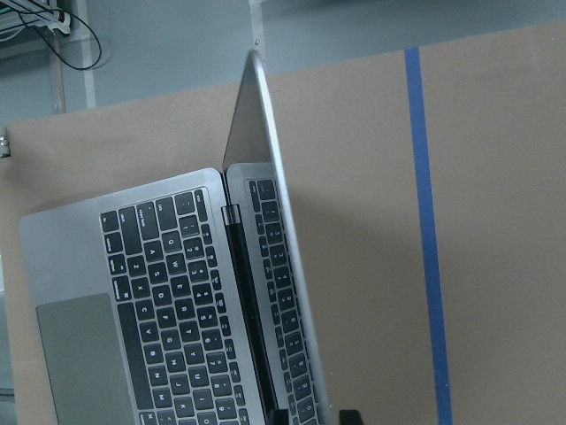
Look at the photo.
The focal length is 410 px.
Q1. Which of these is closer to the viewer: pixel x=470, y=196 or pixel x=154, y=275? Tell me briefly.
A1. Closer: pixel x=470, y=196

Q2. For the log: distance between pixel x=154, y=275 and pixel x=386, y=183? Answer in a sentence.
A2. That's roughly 20 cm.

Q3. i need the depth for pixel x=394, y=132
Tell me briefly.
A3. 31 cm, roughly.

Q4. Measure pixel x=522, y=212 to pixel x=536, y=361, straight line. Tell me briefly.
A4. Around 10 cm, point to point.

